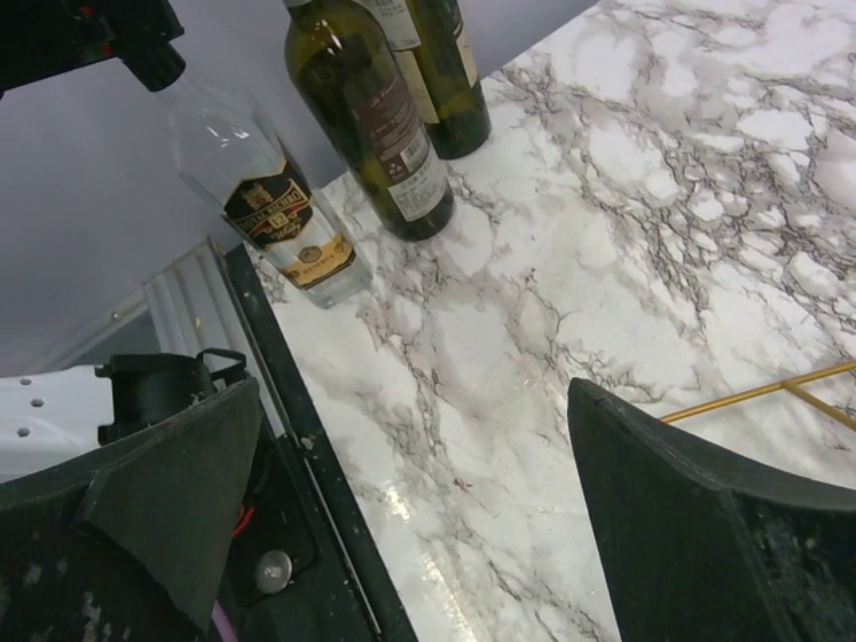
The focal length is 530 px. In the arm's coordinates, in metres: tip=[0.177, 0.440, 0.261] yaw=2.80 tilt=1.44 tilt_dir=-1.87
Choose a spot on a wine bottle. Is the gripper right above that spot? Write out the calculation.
Wine bottle: at (343, 70)
Spot straight below the gripper: (537, 540)
Gap right in the image ~ -0.069 m
Gap up in the image ~ 0.264 m
Image right, in the arm's axes = (cos(yaw), sin(yaw)) = (cos(2.80), sin(2.80)) = (-0.942, 0.335)
Image up, in the arm's axes = (-sin(yaw), cos(yaw)) = (-0.335, -0.942)
Move = gap right * image right + gap up * image up = -0.069 * (-0.942, 0.335) + 0.264 * (-0.335, -0.942) = (-0.023, -0.272) m
New position = tip + move = (0.177, 0.440) + (-0.023, -0.272) = (0.154, 0.168) m
Length of the move = sqrt((-0.023)**2 + (-0.272)**2) = 0.273 m
Lined up (within 0.02 m)? 0.273 >= 0.02, so no
